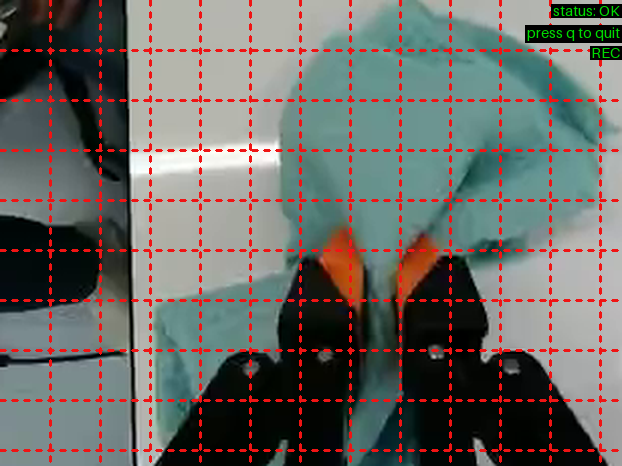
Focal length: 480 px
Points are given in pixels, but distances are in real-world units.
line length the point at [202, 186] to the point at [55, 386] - 97.8cm
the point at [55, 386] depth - 107.8cm
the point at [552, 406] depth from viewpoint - 11.3cm
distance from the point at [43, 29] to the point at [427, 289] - 45.5cm
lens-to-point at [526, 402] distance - 11.5cm
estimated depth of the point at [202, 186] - 26.4cm
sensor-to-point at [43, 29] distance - 44.0cm
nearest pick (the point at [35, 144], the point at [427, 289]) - The point at [427, 289]
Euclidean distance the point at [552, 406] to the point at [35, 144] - 119.7cm
